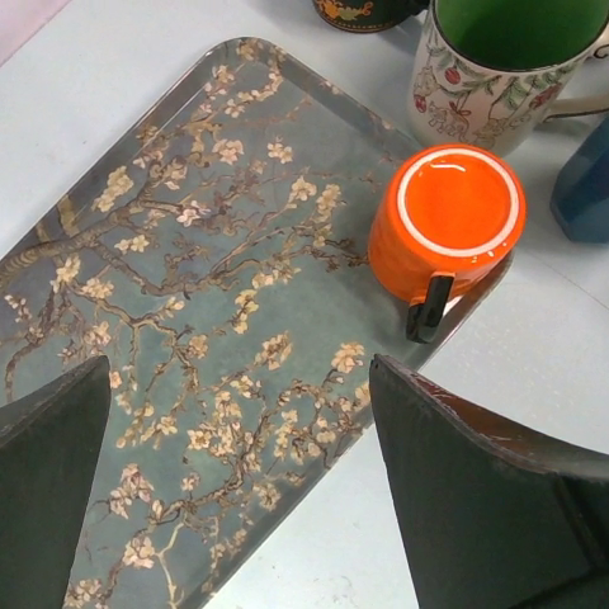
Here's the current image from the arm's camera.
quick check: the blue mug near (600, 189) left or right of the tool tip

Right.

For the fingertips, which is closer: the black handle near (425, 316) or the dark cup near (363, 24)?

The black handle.

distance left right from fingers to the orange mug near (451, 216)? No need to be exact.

13 centimeters to the right.

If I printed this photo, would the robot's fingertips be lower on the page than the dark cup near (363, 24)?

Yes.

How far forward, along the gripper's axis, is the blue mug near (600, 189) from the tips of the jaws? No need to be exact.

About 16 centimeters.

